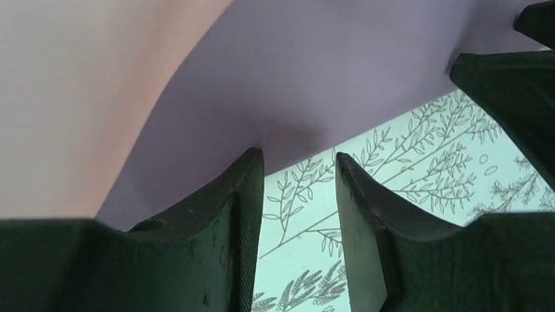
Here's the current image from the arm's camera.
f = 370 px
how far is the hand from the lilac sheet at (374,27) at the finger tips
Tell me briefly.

Approximately 2.7 in.

